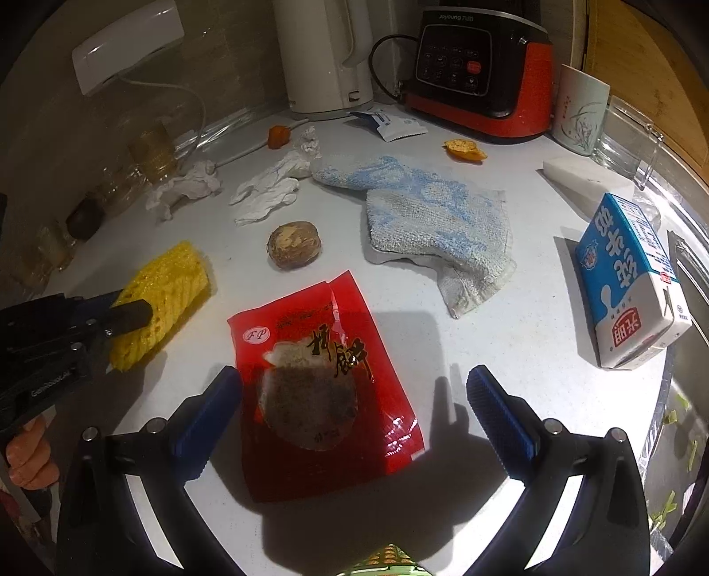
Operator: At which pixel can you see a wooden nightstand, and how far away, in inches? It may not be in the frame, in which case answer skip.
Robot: skip
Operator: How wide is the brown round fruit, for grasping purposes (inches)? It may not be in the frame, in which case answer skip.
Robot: 1.4
